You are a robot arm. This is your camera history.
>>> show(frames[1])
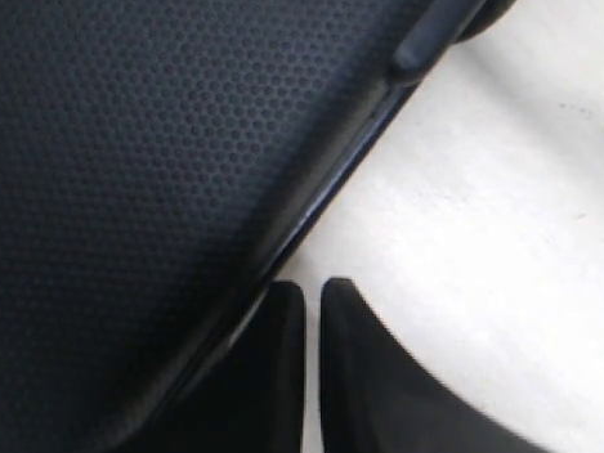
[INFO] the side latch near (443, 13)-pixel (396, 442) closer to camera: Pixel (396, 442)
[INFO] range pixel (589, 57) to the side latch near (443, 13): 73 mm
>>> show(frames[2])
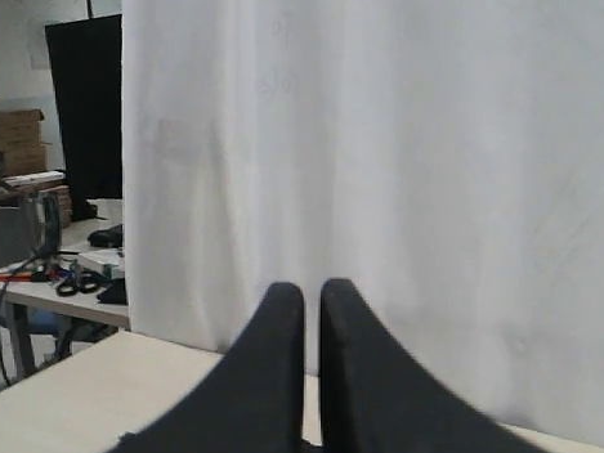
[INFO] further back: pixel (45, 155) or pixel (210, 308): Pixel (45, 155)
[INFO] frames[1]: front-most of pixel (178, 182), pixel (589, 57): Pixel (178, 182)
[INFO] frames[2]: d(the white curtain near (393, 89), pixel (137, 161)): 398 mm
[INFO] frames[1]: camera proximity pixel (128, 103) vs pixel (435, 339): Pixel (128, 103)
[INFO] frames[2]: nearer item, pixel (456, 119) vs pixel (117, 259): Pixel (456, 119)
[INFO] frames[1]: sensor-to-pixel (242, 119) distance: 104 mm
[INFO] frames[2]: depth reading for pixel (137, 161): 922 mm
